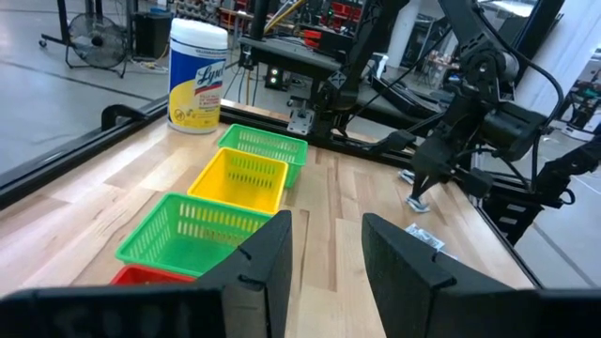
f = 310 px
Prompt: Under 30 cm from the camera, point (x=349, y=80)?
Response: no

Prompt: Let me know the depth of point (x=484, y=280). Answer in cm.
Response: About 6.2 cm from the camera.

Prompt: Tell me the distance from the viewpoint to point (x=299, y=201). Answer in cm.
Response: Point (x=299, y=201) sits about 52.1 cm away.

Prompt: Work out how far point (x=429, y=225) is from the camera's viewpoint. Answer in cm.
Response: The depth is 55.0 cm.

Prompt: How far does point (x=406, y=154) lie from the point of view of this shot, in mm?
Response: Around 790 mm.

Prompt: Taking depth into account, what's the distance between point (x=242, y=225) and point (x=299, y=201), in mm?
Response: approx 164 mm

